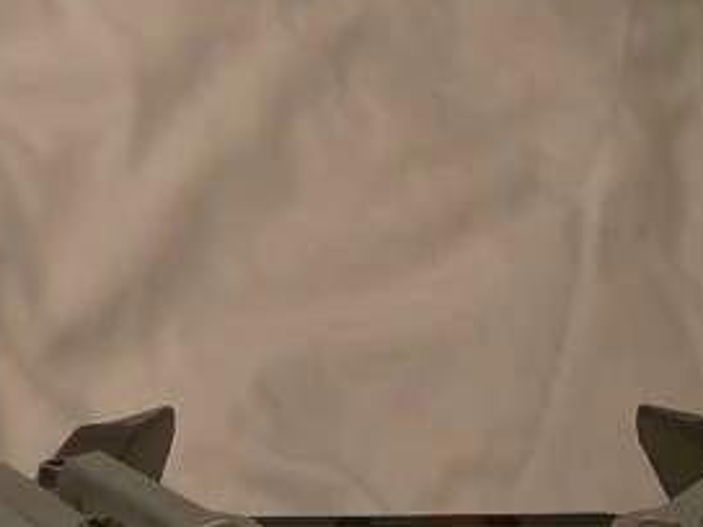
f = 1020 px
depth of pixel (x=306, y=435)
(A) 3.279 metres
(B) 0.723 metres
(C) 1.540 metres
(D) 0.340 metres
-> D
Which one is closer up, pixel (x=507, y=295) or pixel (x=662, y=24)?
(A) pixel (x=662, y=24)
(B) pixel (x=507, y=295)
-> B
Estimate the true distance between pixel (x=427, y=182) and pixel (x=306, y=435).
(A) 0.202 metres
(B) 0.139 metres
-> A
Depth to pixel (x=541, y=419), please.
(A) 0.243 metres
(B) 0.772 metres
(C) 0.433 metres
(D) 0.136 metres
-> C
Please identify which of pixel (x=587, y=171) and pixel (x=427, y=182) is nearest the camera.
(A) pixel (x=587, y=171)
(B) pixel (x=427, y=182)
-> B
Checking: how far is pixel (x=538, y=197) from my camera right now?
(A) 0.570 metres
(B) 0.098 metres
(C) 0.317 metres
(D) 0.177 metres
-> A
